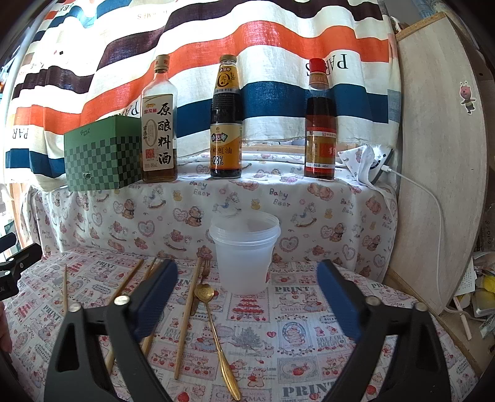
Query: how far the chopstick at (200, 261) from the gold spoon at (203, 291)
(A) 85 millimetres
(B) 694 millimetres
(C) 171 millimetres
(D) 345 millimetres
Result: A
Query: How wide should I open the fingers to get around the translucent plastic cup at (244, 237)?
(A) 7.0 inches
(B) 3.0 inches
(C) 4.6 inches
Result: B
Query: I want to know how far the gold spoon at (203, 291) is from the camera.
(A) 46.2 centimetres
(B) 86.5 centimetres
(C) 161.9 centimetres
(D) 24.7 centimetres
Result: D
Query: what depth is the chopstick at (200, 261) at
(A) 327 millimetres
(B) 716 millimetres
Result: A
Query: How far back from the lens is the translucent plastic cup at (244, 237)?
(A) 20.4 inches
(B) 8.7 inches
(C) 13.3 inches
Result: B
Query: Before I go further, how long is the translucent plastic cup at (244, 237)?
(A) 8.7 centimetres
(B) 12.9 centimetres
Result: B
